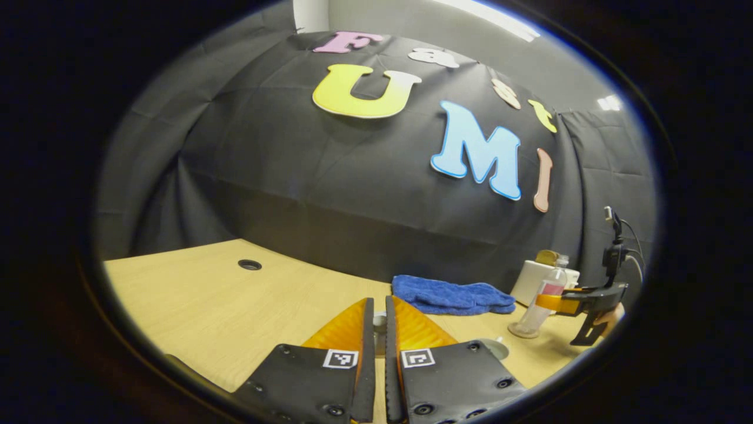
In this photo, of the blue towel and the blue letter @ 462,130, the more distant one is the blue letter.
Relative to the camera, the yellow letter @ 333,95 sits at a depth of 0.477 metres.
